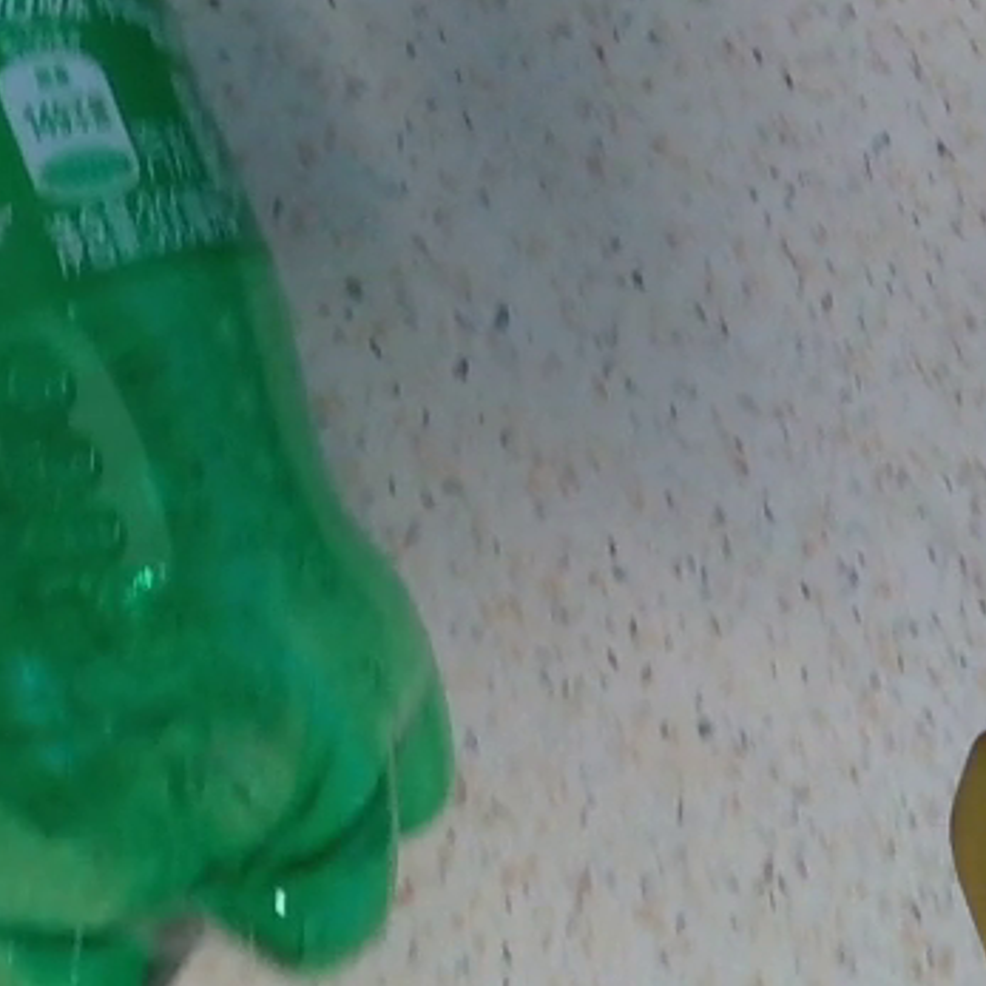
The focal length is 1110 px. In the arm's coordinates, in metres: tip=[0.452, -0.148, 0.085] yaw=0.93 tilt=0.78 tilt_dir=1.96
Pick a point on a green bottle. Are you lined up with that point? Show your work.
Green bottle: at (21, 413)
Where the gripper would land if lowered straight down: (323, 759)
Offset right in the picture ~ -0.031 m
Offset up in the picture ~ 0.032 m
Picture right, in the arm's axes = (cos(yaw), sin(yaw)) = (cos(0.93), sin(0.93)) = (0.598, 0.802)
Picture up, in the arm's axes = (-sin(yaw), cos(yaw)) = (-0.802, 0.598)
Move = offset right * picture right + offset up * picture up = -0.031 * (0.598, 0.802) + 0.032 * (-0.802, 0.598) = (-0.044, -0.006) m
Target = tip + move = (0.452, -0.148) + (-0.044, -0.006) = (0.408, -0.154) m
Distance to move = sqrt((-0.044)**2 + (-0.006)**2) = 0.044 m
Lined up (within 0.02 m)? 0.044 >= 0.02, so no
